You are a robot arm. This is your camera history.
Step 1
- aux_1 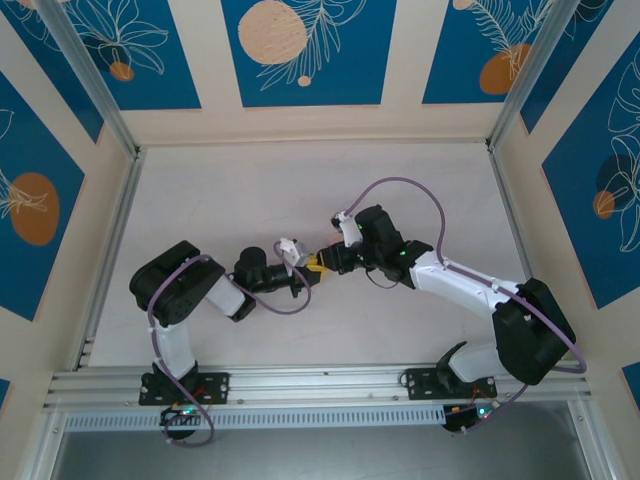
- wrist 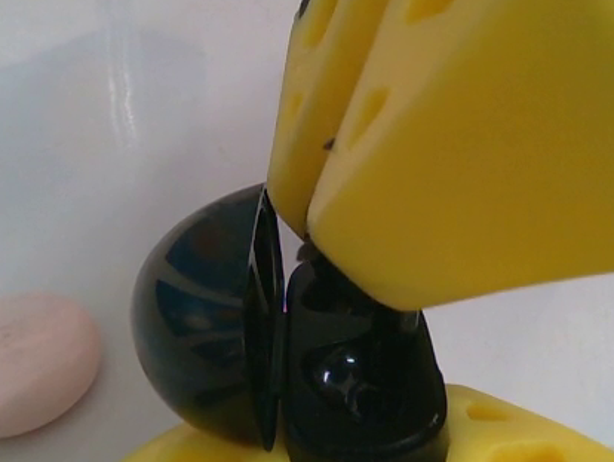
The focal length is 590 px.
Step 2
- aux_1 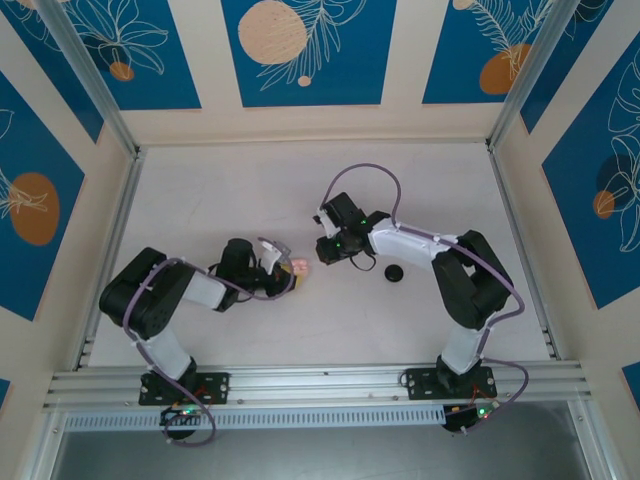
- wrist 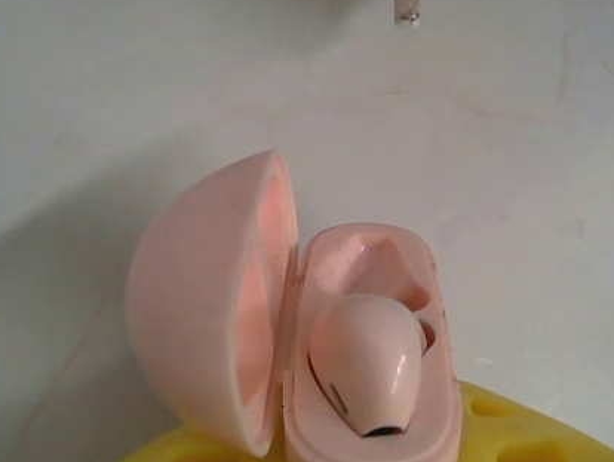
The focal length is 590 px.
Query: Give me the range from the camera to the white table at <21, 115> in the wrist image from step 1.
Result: 33.5 cm or so.
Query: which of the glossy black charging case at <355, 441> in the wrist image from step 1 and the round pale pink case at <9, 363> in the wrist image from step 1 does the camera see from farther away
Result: The round pale pink case lies farther out.
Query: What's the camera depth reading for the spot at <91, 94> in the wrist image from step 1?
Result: 36.4 cm, roughly.
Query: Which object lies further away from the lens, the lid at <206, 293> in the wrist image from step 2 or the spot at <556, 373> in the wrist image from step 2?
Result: Looks like the spot at <556, 373> in the wrist image from step 2.
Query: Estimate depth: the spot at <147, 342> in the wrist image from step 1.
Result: The depth is 6.9 cm.
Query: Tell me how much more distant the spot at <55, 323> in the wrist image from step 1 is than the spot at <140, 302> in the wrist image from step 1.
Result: 12.1 cm more distance.
